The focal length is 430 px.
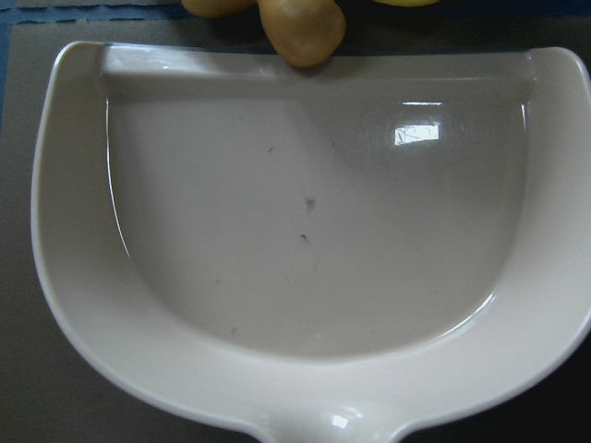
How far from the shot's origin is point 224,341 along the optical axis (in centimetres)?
20.2

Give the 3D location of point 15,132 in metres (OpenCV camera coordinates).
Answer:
(-0.147, -0.048, 0.224)

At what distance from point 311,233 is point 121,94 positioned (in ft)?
0.402

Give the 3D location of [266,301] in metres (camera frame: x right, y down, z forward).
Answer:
(-0.014, 0.037, 0.205)

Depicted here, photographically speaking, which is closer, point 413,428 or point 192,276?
point 413,428

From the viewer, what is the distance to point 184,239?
0.211 metres

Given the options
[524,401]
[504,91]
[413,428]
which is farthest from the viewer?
[504,91]

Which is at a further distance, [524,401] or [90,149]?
[90,149]

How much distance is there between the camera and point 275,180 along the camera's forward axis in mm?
213

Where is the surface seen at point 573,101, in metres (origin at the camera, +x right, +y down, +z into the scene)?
(0.131, -0.058, 0.202)

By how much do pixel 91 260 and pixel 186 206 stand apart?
50 mm

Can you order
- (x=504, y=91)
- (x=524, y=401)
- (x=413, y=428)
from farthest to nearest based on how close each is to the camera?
(x=504, y=91)
(x=524, y=401)
(x=413, y=428)

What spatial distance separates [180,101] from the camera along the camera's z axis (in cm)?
22.1

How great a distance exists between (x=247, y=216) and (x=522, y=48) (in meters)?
0.166

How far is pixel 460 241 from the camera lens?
0.677 feet

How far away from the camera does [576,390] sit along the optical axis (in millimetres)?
195

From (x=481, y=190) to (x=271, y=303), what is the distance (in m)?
0.115

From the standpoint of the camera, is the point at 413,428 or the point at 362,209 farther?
the point at 362,209

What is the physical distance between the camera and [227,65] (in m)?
0.224

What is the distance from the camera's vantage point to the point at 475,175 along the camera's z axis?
0.211 m

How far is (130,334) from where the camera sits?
18.8 cm

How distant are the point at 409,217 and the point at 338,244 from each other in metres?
0.037

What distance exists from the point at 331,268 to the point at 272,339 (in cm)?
4.3
